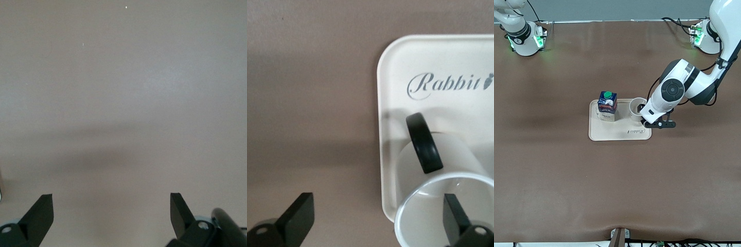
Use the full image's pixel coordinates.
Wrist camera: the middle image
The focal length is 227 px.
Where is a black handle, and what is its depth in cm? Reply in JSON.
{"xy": [424, 143], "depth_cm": 17.1}
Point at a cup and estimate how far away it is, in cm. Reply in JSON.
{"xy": [437, 171], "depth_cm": 17.2}
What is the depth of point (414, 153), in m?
0.209
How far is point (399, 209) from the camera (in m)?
0.172
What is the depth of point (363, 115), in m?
0.238
